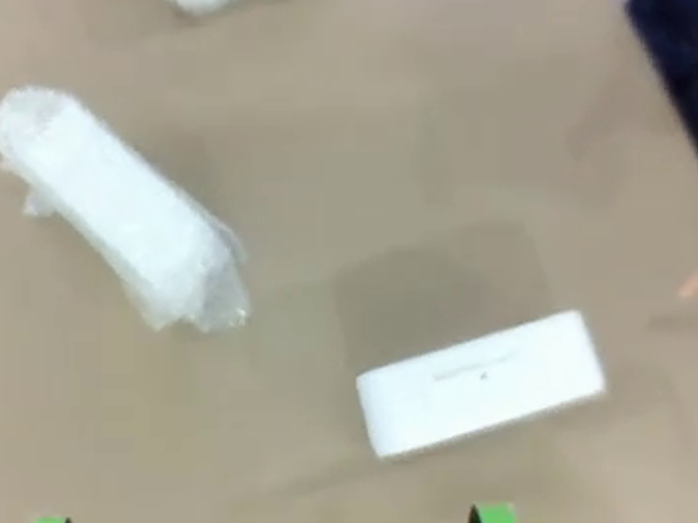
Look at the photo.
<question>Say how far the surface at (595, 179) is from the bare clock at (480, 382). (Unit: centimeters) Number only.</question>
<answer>18.5</answer>
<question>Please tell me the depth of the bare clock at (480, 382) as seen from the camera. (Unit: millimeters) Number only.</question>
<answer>385</answer>
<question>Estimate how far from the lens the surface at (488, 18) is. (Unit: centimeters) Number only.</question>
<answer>51.1</answer>
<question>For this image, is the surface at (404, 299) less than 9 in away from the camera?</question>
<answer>nope</answer>
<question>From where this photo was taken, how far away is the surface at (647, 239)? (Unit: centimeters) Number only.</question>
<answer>47.4</answer>
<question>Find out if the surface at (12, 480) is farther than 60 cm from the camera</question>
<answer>nope</answer>
